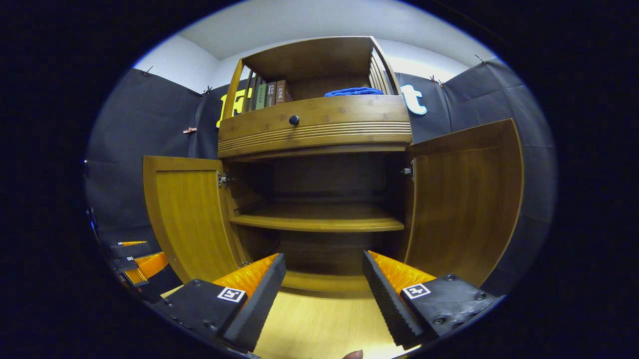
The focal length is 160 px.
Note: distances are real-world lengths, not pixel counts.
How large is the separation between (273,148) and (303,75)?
655mm

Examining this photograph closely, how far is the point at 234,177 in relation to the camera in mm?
523

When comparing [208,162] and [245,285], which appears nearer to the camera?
[245,285]

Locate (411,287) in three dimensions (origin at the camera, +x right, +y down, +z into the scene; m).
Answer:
(0.053, 0.069, 0.062)

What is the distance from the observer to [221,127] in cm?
41.6

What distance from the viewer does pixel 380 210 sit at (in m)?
0.577

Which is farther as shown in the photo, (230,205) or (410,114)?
(410,114)

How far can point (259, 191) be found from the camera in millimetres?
694

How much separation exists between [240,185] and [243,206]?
0.094 metres

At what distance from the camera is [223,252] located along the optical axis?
0.424 metres

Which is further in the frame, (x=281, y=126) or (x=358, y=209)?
(x=358, y=209)

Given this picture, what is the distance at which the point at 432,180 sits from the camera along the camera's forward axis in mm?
259

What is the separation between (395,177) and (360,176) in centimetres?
26.2

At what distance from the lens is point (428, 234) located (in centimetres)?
26.5

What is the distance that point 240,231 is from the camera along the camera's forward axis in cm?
53.3

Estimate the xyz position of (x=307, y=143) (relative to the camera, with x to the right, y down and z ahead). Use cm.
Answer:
(-3.2, -11.1, 38.1)

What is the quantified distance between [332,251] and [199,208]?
670mm
